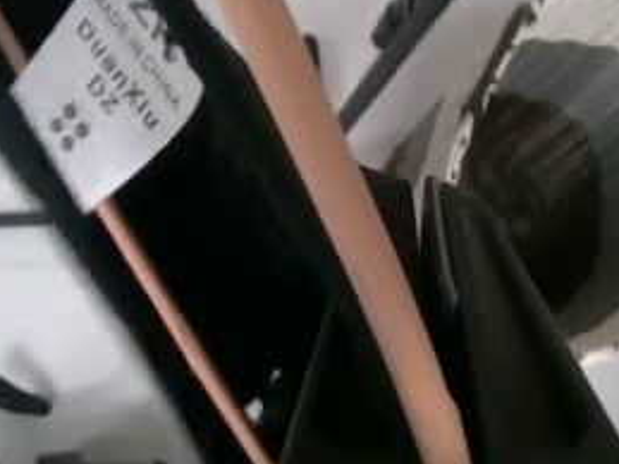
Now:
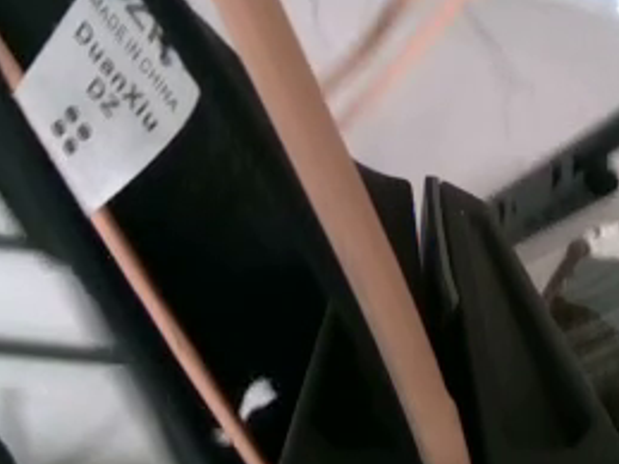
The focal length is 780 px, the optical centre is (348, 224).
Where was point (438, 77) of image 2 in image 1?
out of view
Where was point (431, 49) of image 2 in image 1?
out of view
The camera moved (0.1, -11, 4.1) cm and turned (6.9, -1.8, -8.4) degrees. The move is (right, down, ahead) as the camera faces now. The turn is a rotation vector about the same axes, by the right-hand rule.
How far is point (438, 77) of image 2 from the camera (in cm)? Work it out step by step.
Match in image 1: out of view, so can't triangulate
Depth ~ 129.2 cm
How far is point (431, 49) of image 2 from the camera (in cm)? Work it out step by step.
Match in image 1: out of view, so can't triangulate
Depth ~ 130.3 cm
